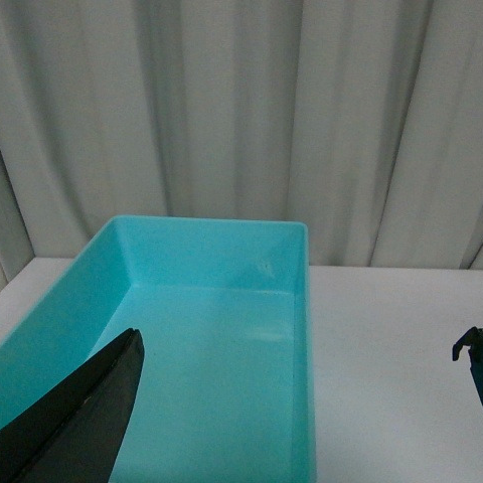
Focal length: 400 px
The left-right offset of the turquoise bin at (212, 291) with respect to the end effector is 74 millimetres to the left.
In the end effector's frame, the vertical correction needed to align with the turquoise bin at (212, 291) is 247 millimetres down.
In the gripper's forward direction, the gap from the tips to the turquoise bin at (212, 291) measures 354 millimetres.
